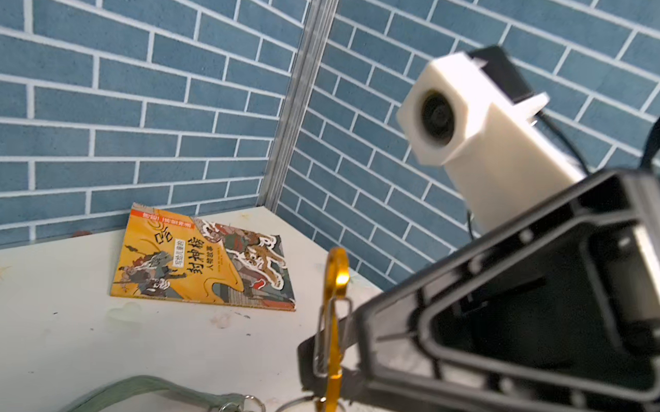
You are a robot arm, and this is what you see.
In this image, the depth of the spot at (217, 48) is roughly 57.6 centimetres.
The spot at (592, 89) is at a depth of 48.7 centimetres.
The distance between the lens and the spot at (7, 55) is 39.5 centimetres.
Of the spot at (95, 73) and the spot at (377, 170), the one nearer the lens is the spot at (95, 73).
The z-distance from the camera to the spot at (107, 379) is 32.5 centimetres.
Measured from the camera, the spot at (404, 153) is 64.6 centimetres away.
